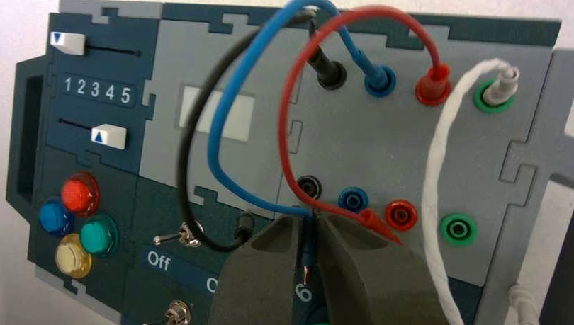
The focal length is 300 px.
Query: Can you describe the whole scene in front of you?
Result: A grey and dark blue panel lies on a pale surface, with sliders and red, blue, green and yellow buttons towards the left. Black, blue, red and white cables arc across it, plugged in near rows of coloured sockets. Your dark gripper fingers reach in from the bottom, over the lower part of the panel.
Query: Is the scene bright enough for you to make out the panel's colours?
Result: Yes, it is lit well enough.
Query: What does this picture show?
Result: It shows your dark gripper fingers in front of a grey and dark blue control panel fitted with coloured cables, sockets, buttons, sliders and toggle switches.
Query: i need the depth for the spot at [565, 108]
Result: 11.2 cm
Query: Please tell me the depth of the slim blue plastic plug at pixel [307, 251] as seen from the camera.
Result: 13.1 cm
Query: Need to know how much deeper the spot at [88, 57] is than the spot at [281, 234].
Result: 10.7 cm
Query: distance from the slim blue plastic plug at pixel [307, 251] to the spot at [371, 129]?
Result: 6.2 cm
